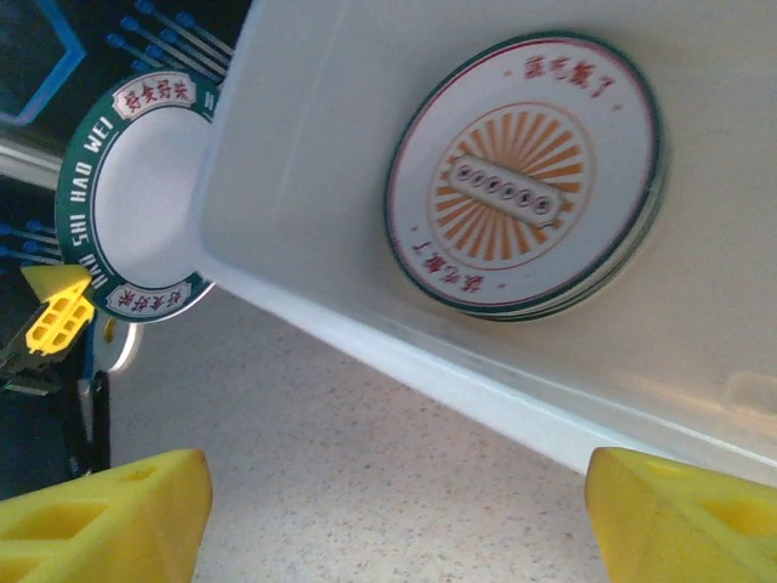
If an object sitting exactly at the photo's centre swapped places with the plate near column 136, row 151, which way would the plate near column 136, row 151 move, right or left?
right
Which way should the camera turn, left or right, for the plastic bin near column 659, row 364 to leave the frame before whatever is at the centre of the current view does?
left
